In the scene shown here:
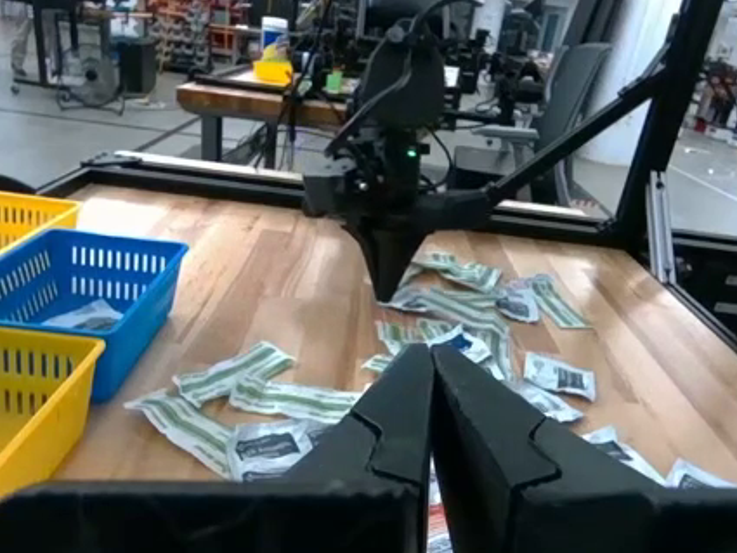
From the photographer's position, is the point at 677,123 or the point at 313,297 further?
the point at 677,123

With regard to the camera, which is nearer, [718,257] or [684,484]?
[684,484]

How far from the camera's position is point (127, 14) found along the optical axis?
4.398 meters

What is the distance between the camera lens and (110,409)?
34.6 cm

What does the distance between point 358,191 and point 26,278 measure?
257 millimetres

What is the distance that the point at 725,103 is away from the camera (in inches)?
151.61

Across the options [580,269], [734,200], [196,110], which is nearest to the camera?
[580,269]

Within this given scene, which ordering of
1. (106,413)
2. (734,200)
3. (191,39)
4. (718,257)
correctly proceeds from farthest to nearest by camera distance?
(191,39) > (734,200) > (718,257) > (106,413)

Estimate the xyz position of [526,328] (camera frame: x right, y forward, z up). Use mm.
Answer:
(146, 516, -48)

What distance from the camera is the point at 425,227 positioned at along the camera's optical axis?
0.464 m

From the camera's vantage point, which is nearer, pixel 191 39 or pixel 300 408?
pixel 300 408

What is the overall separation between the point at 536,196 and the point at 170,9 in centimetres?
360.4

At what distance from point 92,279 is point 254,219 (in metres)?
0.260

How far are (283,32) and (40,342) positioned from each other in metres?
2.446

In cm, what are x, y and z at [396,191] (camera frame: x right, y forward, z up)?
(2.3, 45.9, 6.9)

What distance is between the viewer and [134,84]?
4.506 metres

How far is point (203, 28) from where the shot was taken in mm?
4418

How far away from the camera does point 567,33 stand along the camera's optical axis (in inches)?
145.99

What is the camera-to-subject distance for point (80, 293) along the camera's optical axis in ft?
1.509

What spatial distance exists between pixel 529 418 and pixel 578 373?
1.340ft

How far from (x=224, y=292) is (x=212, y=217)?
0.199 metres

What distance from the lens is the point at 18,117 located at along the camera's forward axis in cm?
403.9

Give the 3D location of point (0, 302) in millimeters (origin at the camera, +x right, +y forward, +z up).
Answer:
(-252, 386, -18)
